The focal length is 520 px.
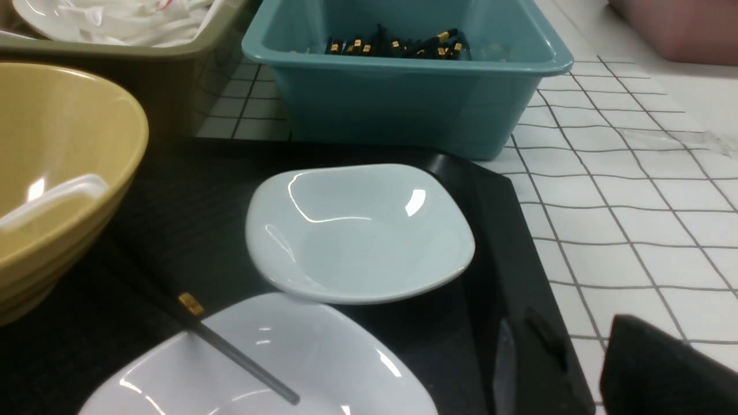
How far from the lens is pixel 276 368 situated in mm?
248

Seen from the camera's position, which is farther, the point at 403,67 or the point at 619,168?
the point at 619,168

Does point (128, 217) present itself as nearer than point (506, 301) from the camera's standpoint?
No

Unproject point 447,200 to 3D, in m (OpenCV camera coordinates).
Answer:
(0.043, -0.010, 0.330)

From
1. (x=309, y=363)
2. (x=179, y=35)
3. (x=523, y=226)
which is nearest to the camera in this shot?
(x=309, y=363)

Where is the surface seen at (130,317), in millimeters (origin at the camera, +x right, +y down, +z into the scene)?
(-136, 55, 286)

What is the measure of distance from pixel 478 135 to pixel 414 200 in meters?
0.10

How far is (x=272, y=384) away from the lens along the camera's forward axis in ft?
0.80

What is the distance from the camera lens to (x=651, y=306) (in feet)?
1.03

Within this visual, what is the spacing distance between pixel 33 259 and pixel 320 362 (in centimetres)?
12.8

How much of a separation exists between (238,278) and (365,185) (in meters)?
0.10

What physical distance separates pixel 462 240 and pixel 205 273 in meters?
0.15

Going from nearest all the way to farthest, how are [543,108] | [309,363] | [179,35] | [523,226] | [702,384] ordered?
[702,384] < [309,363] < [523,226] < [179,35] < [543,108]

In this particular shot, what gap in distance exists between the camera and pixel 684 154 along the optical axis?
46.2cm

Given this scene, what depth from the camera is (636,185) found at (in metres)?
0.42

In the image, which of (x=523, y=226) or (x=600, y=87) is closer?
(x=523, y=226)

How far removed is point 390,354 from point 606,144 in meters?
0.33

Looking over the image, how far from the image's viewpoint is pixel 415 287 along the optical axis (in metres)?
0.26

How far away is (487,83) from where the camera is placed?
36.8 cm

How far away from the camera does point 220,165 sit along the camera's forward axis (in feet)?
1.32

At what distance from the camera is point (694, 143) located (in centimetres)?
47.9

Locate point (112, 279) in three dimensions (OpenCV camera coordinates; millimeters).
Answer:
(-157, 36, 308)

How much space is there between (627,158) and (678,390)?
411mm
